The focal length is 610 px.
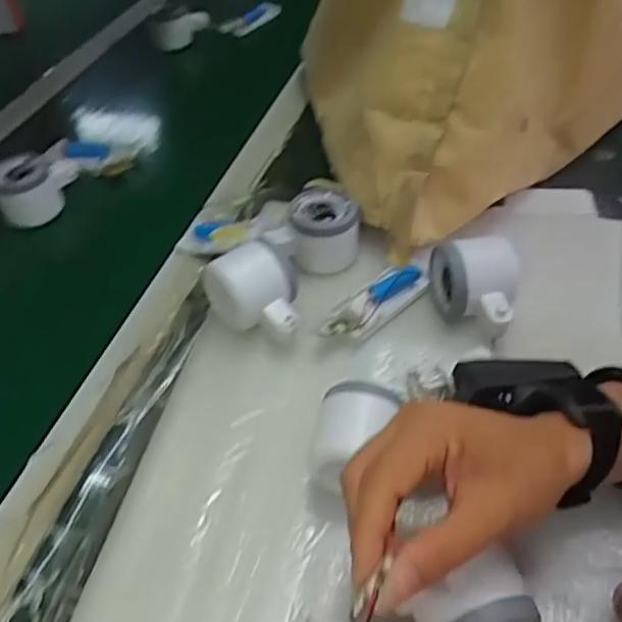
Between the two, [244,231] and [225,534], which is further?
[244,231]

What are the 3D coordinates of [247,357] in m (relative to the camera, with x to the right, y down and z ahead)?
(-0.048, 0.035, 0.458)

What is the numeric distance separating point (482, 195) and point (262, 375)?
252 millimetres

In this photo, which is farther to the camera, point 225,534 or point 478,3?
point 478,3

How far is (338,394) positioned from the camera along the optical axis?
14.88 inches

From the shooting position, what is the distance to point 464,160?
0.501 metres

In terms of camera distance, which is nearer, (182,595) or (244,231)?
(182,595)

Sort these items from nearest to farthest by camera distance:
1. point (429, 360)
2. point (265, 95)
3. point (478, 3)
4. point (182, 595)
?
point (182, 595), point (429, 360), point (478, 3), point (265, 95)

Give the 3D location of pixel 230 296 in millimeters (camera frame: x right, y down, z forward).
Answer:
(-60, -11, 453)

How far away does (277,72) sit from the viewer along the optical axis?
96.2 cm

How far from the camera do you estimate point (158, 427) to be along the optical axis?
43.4 centimetres

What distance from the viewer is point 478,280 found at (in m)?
0.460

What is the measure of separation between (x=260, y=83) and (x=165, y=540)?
0.812 meters

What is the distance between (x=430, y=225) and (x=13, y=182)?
1.298 feet

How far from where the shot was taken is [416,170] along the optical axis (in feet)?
1.643

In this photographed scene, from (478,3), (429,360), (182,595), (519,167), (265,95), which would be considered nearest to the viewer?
(182,595)

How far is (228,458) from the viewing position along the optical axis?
41.7 centimetres

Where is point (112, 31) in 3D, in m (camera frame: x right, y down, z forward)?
(-0.294, -0.414, 0.900)

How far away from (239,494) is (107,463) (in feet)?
0.310

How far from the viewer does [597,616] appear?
1.096 ft

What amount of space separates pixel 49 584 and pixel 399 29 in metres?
0.451

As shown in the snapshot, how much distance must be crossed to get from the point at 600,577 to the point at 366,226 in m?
0.302

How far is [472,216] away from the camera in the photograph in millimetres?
541
